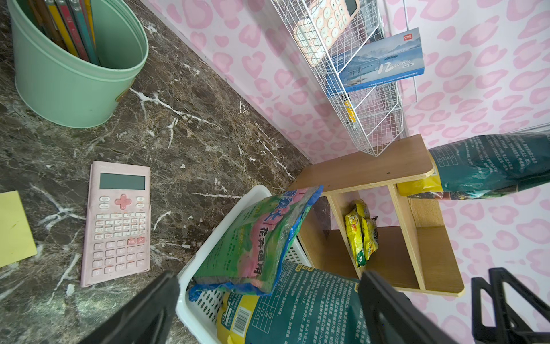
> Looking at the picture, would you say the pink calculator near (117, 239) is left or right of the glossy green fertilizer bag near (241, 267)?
Left.
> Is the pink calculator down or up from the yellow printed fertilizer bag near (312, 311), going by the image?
Up.
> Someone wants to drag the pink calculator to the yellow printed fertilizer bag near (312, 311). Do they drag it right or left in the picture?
Right.
